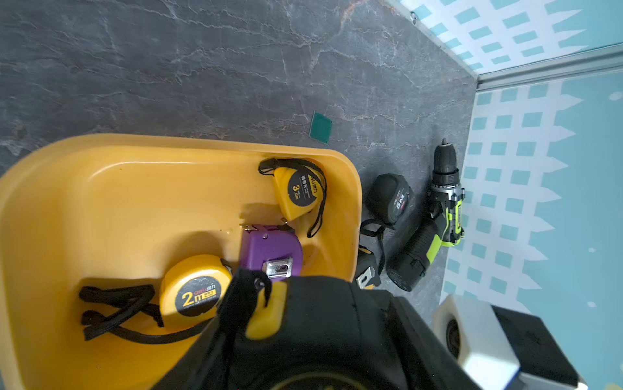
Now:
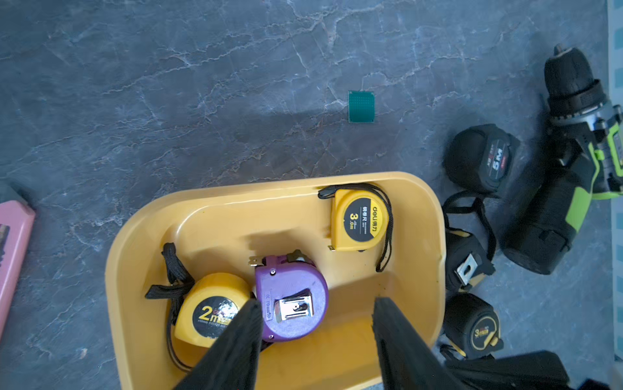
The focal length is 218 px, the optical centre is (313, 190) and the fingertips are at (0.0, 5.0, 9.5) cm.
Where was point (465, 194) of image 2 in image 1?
[375, 221]
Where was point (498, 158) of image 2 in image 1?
[400, 201]
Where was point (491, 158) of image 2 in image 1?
[397, 199]
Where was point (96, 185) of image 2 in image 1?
out of view
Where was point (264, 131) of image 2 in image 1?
[234, 114]
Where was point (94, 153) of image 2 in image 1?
[7, 53]
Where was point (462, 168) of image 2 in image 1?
[378, 201]
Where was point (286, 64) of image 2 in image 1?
[270, 64]
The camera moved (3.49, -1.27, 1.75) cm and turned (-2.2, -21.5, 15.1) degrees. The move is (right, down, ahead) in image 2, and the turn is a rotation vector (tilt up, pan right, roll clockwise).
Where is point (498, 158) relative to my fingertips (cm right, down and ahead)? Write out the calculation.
In image 1: (400, 201)
Lens distortion: small
With the camera's turn undone = (400, 201) rotated by (2.2, 21.5, -15.1) degrees = (516, 152)
Parallax in x = 516 - 498 = 18 px
Pixels from centre = 516 - 313 = 203 px
Depth = (focal length × move right - pixels from centre × move ahead) / parallax = (218 × 3.49 - 203 × 1.75) / 18 = (760.82 - 355.25) / 18 = 405.57 / 18 = 22.5 cm
Right of the camera ≈ 19.2 cm
Down from the camera ≈ -3.1 cm
Offset = (right, down, depth) - fingertips = (19.2, -3.1, 22.5) - (0.0, 5.0, 9.5) = (19.2, -8.1, 13.0) cm
Between the fingers? no
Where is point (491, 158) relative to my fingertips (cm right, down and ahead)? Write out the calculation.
In image 1: (397, 199)
Lens distortion: small
With the camera's turn undone = (397, 199) rotated by (2.2, 21.5, -15.1) degrees = (510, 151)
Parallax in x = 510 - 491 = 19 px
Pixels from centre = 510 - 313 = 197 px
Depth = (focal length × move right - pixels from centre × move ahead) / parallax = (218 × 3.49 - 197 × 1.75) / 19 = (760.82 - 344.75) / 19 = 416.07 / 19 = 21.9 cm
Right of the camera ≈ 18.0 cm
Down from the camera ≈ -3.0 cm
Offset = (right, down, depth) - fingertips = (18.0, -3.0, 21.9) - (0.0, 5.0, 9.5) = (18.0, -8.0, 12.4) cm
Between the fingers? no
